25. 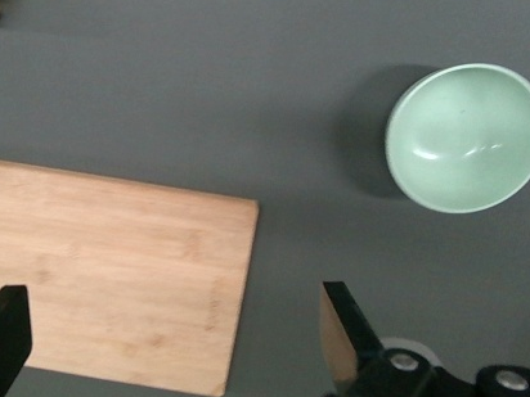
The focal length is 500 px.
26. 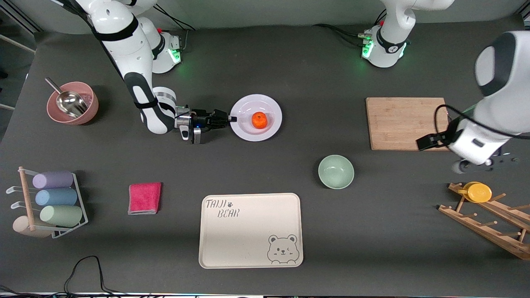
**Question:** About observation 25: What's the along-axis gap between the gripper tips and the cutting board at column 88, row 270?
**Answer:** 34.8cm more.

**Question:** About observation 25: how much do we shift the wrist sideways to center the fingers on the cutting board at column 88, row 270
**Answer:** Just about 11.7cm to the left.

